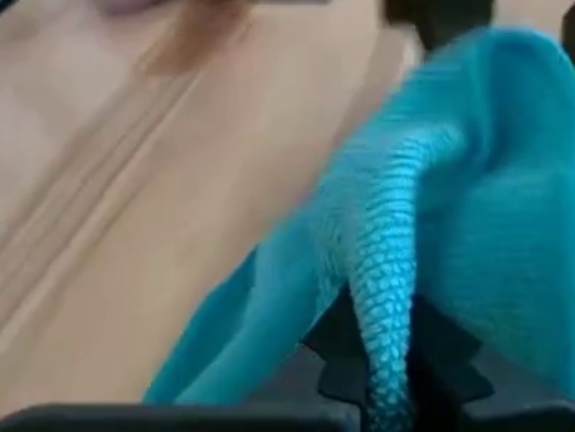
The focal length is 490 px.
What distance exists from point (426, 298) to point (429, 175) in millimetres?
24

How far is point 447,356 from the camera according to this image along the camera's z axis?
0.07m

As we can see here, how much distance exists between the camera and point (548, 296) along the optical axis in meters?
0.08

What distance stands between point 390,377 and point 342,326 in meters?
0.01

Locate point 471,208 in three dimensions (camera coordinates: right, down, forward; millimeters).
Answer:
(37, -2, 95)

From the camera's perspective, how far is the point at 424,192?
94 millimetres

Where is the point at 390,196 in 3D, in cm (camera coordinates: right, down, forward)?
(1.8, -0.3, 8.4)

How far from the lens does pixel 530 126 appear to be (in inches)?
4.01

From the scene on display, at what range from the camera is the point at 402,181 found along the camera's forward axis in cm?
8.5

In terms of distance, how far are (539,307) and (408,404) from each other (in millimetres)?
33

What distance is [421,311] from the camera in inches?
3.36

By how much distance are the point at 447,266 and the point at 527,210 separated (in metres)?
0.02

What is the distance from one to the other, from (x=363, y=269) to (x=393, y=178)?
0.060ft

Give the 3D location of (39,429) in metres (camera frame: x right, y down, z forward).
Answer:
(-0.018, 0.015, 0.036)

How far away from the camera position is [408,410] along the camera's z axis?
0.07 m

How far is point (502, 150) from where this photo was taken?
10.3 centimetres

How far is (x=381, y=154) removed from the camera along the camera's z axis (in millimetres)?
91
